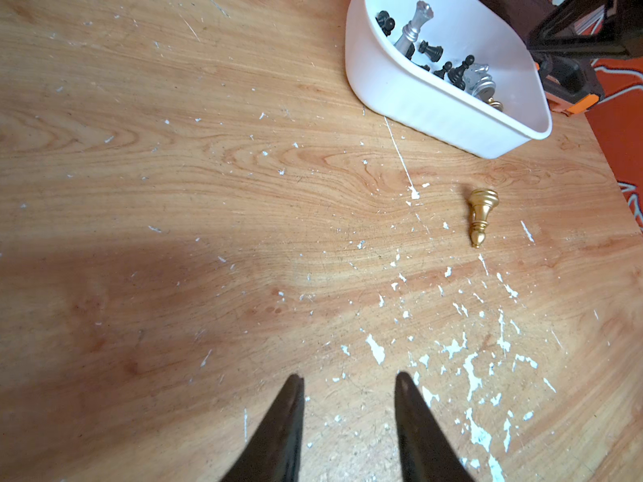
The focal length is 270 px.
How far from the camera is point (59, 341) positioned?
140 millimetres

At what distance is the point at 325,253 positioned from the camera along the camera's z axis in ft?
0.662

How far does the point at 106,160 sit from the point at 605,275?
0.572 m

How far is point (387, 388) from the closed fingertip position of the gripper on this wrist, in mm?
112

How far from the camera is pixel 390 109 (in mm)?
252

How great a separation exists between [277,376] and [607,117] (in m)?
0.828

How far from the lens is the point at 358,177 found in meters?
0.234

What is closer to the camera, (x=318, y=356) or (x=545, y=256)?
(x=318, y=356)

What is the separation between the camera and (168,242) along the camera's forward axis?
168mm

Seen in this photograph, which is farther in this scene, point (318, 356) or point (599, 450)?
point (599, 450)

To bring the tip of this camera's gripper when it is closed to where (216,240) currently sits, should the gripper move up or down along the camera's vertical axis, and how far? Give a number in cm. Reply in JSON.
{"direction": "up", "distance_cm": 4.8}

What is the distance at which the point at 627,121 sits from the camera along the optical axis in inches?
19.89

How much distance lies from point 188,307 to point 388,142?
0.214m

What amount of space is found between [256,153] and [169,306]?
0.111m

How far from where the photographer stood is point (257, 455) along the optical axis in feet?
0.213

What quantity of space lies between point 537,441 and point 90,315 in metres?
0.338

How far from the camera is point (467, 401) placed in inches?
8.25

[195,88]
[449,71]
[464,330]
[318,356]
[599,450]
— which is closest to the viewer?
[318,356]

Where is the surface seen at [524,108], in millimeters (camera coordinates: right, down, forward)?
(249, -152, 303)

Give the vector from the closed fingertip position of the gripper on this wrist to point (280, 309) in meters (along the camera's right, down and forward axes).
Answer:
(-0.035, -0.007, 0.083)

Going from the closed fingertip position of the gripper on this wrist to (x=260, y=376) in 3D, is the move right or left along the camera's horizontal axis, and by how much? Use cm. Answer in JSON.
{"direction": "left", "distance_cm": 4.5}

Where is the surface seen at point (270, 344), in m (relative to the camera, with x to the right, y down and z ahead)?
(-0.030, 0.059, 0.171)

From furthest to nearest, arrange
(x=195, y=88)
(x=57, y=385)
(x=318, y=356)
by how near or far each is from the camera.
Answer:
(x=195, y=88)
(x=318, y=356)
(x=57, y=385)

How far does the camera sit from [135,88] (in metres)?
0.186

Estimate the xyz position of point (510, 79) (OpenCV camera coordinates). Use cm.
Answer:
(24.6, -19.7, 32.3)

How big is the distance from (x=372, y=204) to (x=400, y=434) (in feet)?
0.562

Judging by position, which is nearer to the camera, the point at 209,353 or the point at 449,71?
the point at 209,353
